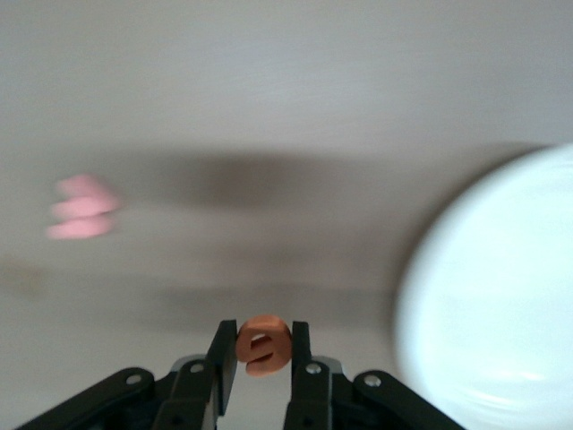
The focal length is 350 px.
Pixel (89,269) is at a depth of 20cm.
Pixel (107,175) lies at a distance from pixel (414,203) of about 18cm.
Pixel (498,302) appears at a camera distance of 22cm.
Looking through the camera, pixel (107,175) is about 19cm away.
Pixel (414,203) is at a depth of 20cm.
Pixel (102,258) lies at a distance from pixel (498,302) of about 24cm.
